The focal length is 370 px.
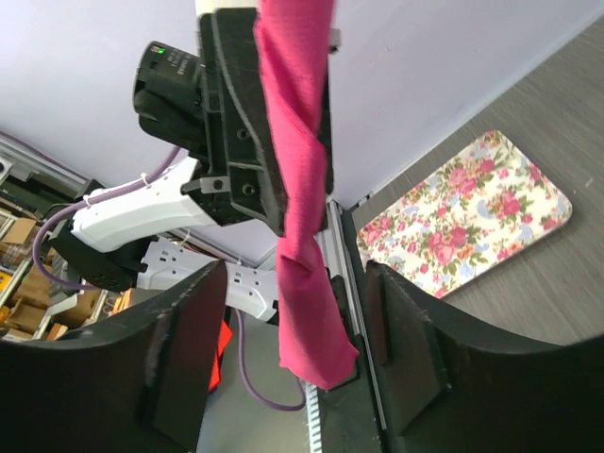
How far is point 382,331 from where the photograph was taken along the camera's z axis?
0.128 m

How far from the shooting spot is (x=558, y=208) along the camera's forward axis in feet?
1.468

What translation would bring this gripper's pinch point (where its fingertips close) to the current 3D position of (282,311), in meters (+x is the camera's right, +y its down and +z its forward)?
(-0.006, 0.017, 0.000)

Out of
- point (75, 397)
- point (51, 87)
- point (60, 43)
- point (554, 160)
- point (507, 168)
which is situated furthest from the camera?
point (51, 87)

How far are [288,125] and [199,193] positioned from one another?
9.45 inches

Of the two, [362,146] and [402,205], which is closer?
[402,205]

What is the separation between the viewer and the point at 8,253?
3228 millimetres

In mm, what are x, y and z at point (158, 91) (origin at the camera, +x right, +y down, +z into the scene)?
(-108, -101, 274)

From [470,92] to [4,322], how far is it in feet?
12.455

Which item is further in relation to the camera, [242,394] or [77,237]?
[242,394]

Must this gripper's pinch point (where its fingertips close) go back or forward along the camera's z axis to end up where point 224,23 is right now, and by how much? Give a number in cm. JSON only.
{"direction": "forward", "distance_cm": 3.3}

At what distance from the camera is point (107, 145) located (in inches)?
28.11

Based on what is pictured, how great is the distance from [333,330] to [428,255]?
0.445 metres

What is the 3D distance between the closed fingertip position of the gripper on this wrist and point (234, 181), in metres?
0.079

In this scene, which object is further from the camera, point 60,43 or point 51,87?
point 51,87

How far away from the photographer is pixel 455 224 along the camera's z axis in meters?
0.553

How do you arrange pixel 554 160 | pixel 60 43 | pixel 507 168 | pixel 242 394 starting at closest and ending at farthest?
1. pixel 554 160
2. pixel 507 168
3. pixel 60 43
4. pixel 242 394

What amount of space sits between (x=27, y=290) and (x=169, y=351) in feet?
12.622

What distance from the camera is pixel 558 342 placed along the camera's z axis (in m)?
0.385

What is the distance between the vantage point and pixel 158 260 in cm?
48.9

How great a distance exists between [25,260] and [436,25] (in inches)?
148.33

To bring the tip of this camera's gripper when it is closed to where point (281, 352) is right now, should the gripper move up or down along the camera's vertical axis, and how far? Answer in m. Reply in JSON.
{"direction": "down", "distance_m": 0.043}

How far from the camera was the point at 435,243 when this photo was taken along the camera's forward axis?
1.854 feet

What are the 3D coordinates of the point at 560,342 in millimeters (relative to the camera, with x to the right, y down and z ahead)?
(269, 122, 384)

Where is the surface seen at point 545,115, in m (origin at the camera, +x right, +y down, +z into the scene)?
(0.351, -0.160, 0.531)

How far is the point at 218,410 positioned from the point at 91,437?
32.35 inches

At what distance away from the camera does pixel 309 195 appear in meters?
0.117
